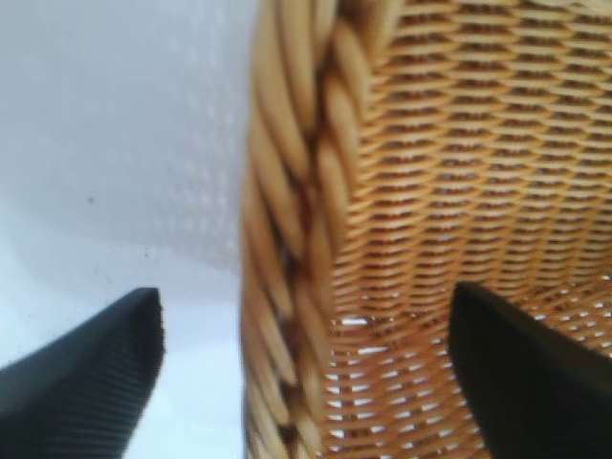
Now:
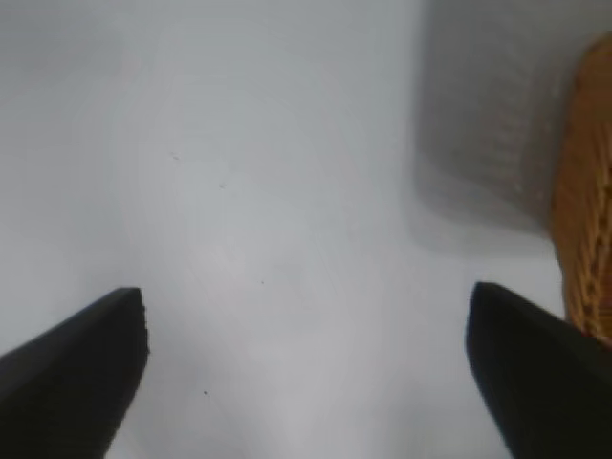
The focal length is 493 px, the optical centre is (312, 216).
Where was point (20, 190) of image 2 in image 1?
out of view
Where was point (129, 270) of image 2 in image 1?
out of view
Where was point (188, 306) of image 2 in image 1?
out of view
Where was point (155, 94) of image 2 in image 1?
out of view
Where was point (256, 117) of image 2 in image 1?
out of view
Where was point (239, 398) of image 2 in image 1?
out of view
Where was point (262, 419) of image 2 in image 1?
out of view
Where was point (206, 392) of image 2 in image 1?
out of view
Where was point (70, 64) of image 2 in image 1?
out of view
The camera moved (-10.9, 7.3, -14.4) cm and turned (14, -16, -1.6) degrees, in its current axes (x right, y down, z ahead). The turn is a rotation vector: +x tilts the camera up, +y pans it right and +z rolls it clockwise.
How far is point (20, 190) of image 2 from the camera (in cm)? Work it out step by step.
Match in image 1: out of view, so can't triangulate
Estimated depth: about 30.0 cm
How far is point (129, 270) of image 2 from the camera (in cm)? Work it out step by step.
Match in image 1: out of view, so can't triangulate
Estimated depth: about 31.6 cm
